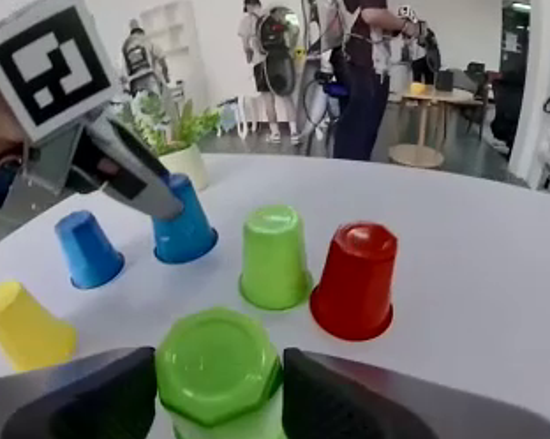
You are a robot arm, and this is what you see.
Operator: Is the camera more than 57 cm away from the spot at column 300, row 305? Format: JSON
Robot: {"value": false}
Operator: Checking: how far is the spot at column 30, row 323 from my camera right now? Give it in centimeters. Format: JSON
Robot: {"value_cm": 15.7}
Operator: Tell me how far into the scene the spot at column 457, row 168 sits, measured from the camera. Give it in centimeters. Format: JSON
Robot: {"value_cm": 235.0}
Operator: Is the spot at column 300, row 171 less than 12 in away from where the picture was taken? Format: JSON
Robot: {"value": false}
